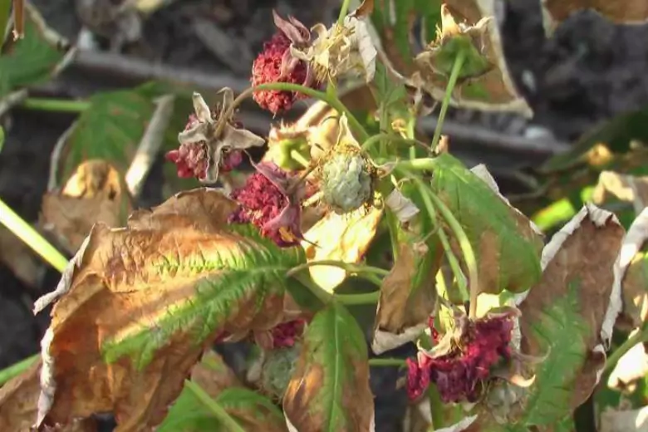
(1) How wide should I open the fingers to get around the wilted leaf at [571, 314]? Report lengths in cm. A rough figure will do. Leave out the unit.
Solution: 2
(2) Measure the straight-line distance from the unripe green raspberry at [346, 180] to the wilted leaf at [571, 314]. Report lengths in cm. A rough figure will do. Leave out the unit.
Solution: 7
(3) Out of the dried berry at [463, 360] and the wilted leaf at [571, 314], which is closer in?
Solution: dried berry
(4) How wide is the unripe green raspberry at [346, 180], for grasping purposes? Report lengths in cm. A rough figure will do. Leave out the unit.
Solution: 1
